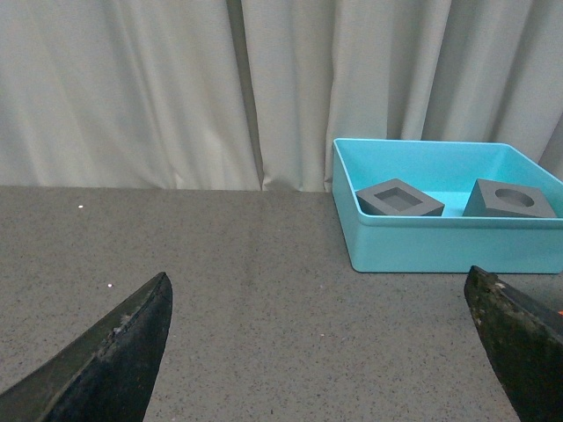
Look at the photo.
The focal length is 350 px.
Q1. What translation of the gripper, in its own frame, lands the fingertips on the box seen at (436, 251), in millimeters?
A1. 193 millimeters to the right, 201 millimeters down, 293 millimeters forward

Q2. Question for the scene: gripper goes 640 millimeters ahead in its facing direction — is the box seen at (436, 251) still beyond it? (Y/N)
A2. N

